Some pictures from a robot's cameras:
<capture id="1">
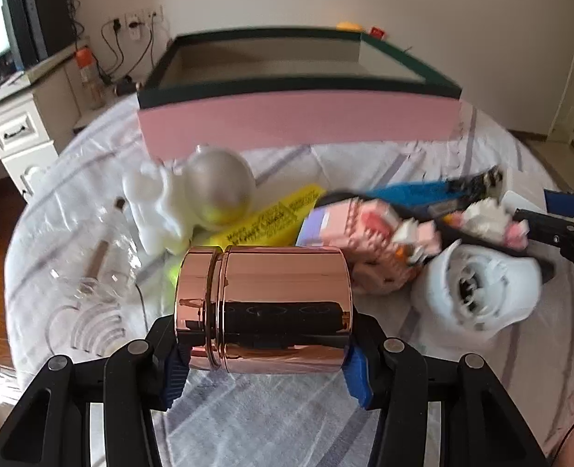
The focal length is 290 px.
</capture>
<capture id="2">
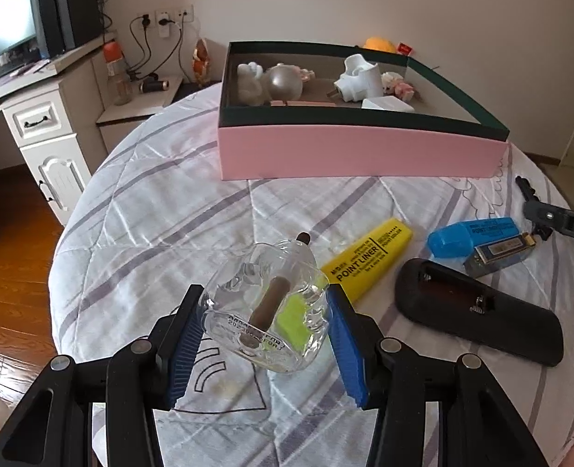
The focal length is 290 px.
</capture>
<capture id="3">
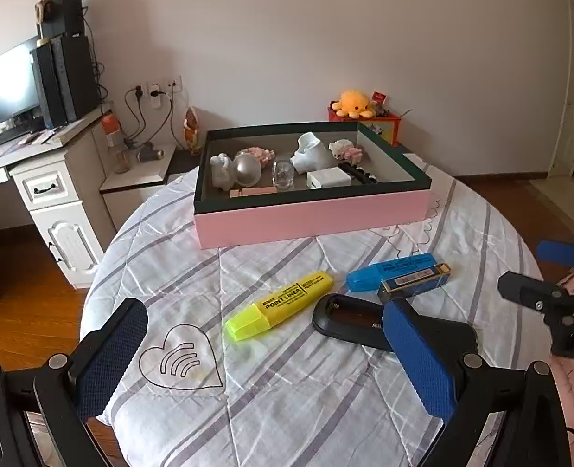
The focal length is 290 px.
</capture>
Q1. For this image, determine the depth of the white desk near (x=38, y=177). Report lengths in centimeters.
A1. 72.6cm

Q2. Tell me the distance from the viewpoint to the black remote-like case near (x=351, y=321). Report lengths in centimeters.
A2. 21.8cm

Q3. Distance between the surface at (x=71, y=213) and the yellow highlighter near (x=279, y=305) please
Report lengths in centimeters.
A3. 103.0cm

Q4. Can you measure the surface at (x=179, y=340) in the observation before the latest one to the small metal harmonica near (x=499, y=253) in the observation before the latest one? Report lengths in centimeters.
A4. 20.0cm

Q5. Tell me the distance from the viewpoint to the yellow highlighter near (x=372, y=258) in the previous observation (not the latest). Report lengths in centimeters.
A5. 15.6cm

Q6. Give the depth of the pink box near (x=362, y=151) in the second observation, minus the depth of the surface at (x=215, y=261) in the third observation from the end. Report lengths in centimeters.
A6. 11.5cm

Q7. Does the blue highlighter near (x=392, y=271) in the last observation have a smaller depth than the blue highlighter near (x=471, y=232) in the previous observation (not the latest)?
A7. no

